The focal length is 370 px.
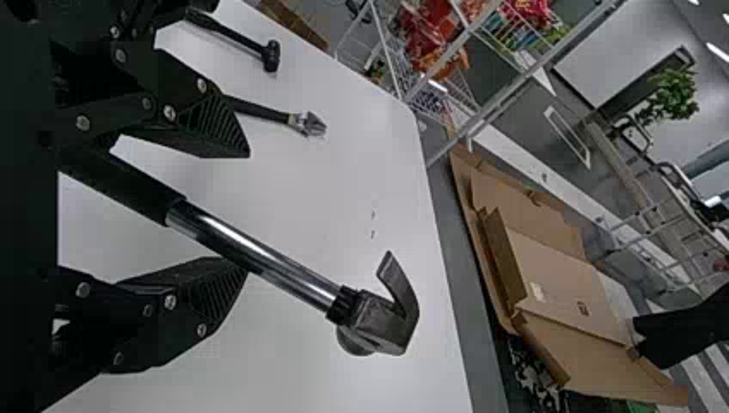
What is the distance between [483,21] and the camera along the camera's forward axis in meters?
0.929

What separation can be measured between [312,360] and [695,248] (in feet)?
19.272

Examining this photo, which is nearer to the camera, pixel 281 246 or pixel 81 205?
pixel 81 205

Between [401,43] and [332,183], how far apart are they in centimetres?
106.6

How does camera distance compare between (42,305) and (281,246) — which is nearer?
(42,305)

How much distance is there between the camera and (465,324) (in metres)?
1.740

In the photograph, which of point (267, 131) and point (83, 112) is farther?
point (267, 131)

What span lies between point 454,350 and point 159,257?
37.6cm

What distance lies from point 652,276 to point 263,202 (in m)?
4.841

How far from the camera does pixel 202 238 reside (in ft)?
0.519

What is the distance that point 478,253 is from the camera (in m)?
2.148

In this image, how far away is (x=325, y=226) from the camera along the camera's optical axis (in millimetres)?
489

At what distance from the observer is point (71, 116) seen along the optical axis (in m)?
0.100

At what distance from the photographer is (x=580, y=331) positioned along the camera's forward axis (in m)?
2.279

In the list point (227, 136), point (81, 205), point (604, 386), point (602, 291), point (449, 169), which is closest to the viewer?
point (227, 136)

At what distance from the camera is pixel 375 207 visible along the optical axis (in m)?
0.577

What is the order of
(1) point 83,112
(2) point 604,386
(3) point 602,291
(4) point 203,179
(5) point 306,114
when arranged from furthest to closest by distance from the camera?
(3) point 602,291, (2) point 604,386, (5) point 306,114, (4) point 203,179, (1) point 83,112

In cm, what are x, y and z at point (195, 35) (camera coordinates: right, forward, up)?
(-26.2, 55.5, 25.4)

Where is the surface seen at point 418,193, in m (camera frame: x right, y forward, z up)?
(0.087, 0.677, 0.020)

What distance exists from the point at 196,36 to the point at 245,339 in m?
0.455

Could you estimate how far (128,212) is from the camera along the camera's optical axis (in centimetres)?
34.5

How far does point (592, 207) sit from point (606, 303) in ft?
5.770

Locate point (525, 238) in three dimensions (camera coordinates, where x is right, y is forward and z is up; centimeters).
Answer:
(108.1, 260.3, -23.4)
